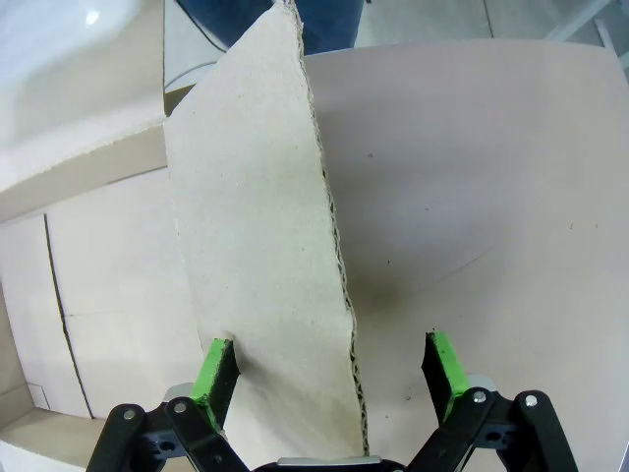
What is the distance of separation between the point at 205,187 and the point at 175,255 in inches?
6.57

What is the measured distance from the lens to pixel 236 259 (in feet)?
0.446

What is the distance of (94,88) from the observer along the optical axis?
0.643 feet

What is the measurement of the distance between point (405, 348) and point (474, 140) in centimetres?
18.1

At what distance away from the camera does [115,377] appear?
0.311m

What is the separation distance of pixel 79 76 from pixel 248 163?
0.189 m

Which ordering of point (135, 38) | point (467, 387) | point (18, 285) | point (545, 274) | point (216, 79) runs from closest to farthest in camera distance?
1. point (467, 387)
2. point (216, 79)
3. point (135, 38)
4. point (545, 274)
5. point (18, 285)

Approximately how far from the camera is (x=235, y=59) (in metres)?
0.124

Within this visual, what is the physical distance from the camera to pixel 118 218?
29.7 centimetres

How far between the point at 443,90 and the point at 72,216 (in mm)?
370

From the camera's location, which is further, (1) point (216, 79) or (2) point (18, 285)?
(2) point (18, 285)

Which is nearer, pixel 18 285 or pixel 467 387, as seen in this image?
pixel 467 387

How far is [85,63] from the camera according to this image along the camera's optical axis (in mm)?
197

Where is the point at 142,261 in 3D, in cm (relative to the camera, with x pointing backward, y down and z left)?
(-29.7, 1.5, 15.6)

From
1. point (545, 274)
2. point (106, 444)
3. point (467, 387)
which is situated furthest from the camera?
point (545, 274)

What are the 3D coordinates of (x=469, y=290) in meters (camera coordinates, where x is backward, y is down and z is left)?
(-0.271, 0.038, -0.126)

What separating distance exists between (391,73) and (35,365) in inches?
19.94

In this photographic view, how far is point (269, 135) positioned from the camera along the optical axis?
0.114 meters

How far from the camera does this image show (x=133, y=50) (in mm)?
192

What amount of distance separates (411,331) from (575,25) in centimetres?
74.4

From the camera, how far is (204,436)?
0.276 ft

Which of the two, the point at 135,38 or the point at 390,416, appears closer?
the point at 135,38

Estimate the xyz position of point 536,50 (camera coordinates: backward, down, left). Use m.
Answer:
(-0.249, -0.179, -0.204)
